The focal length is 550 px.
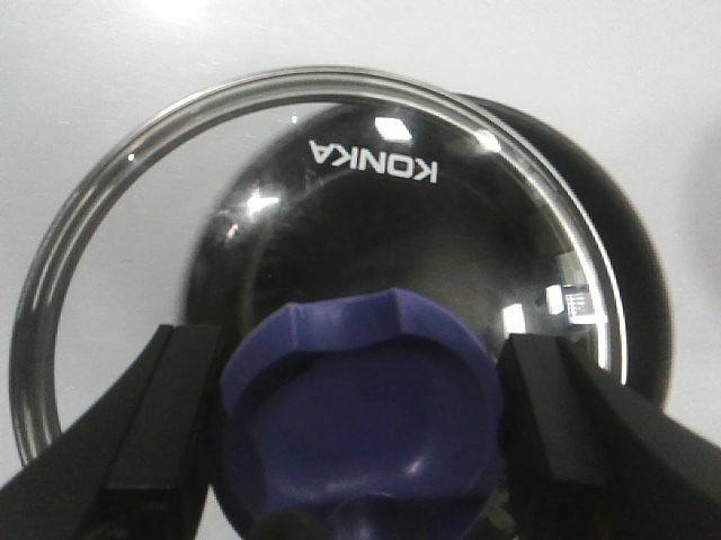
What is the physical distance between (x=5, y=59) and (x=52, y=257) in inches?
5.20

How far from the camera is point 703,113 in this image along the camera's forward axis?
0.963 feet

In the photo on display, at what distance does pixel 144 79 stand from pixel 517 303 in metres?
0.20

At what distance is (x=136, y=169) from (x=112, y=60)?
104 mm

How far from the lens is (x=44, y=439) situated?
0.635 feet

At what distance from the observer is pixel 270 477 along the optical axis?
0.10m

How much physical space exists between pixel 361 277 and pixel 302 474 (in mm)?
101

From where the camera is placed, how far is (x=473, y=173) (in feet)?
0.64

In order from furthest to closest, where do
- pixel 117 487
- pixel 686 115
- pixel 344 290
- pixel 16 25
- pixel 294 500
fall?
pixel 686 115
pixel 16 25
pixel 344 290
pixel 294 500
pixel 117 487

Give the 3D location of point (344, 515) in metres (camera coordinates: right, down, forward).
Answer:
(-0.003, 0.044, 0.090)

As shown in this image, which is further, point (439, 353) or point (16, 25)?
point (16, 25)

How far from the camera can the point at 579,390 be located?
0.09 m

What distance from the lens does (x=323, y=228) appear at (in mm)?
193

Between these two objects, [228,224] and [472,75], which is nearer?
[228,224]

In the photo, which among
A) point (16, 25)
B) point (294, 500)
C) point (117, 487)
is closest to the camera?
point (117, 487)

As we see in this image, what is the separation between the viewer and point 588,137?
0.29 meters

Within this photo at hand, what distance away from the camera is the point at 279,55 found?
275mm

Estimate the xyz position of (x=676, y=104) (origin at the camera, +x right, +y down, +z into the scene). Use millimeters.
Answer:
(165, -74, 292)

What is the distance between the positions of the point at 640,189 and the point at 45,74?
11.89 inches

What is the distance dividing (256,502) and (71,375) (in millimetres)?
212

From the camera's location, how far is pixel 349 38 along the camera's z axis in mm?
277

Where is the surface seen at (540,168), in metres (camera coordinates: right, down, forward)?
(0.063, -0.027, 0.194)

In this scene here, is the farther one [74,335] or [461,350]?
[74,335]
